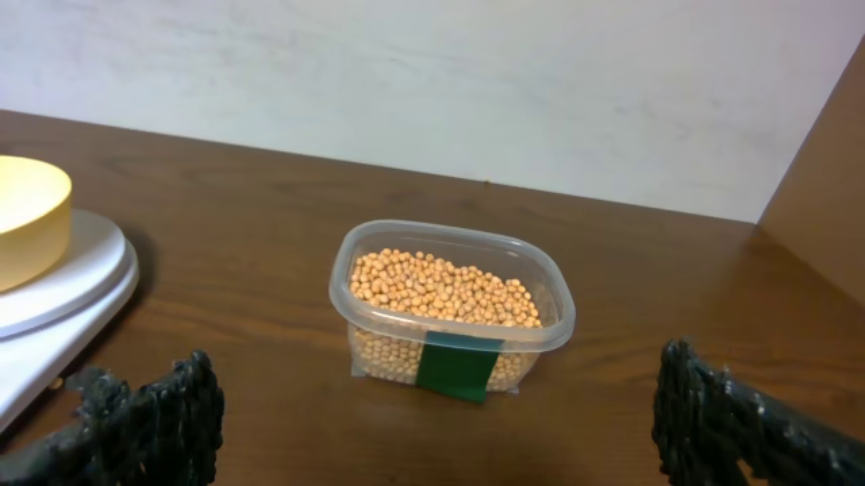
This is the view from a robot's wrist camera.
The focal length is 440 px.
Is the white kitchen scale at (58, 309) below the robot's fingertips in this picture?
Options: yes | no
no

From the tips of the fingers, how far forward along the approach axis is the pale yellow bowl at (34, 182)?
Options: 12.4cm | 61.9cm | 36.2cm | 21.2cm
21.2cm

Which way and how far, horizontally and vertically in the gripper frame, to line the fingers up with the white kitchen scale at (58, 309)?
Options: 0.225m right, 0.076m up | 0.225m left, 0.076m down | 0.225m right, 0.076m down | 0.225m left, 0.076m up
0.225m left, 0.076m down

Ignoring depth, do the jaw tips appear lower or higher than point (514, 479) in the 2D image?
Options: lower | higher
higher

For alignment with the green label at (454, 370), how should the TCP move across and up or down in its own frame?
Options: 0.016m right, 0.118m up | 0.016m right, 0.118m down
0.016m right, 0.118m down

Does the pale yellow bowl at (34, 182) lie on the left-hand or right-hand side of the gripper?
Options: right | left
left

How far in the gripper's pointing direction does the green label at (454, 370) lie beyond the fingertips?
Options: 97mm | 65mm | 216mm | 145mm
145mm

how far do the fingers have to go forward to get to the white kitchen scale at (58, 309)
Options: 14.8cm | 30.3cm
14.8cm

